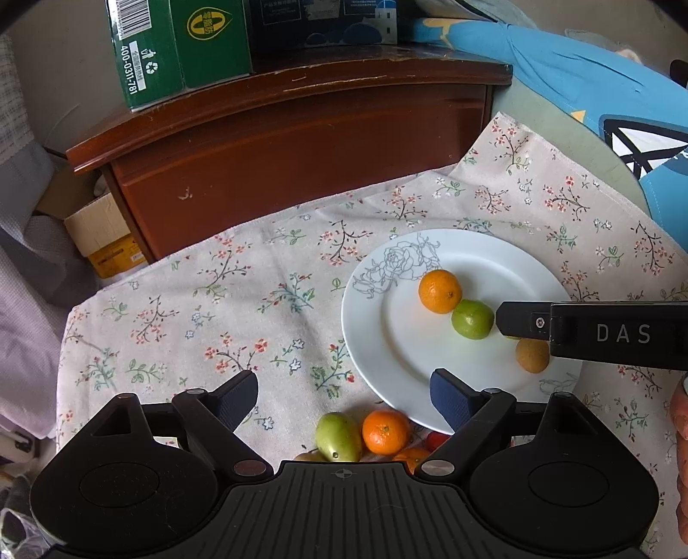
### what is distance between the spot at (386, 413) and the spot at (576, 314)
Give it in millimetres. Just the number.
123

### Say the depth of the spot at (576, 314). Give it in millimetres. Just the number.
93

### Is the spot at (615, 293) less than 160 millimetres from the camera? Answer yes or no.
no

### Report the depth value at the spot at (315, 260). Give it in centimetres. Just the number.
29.9

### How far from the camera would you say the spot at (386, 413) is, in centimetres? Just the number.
18.1

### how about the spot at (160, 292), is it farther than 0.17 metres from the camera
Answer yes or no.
yes

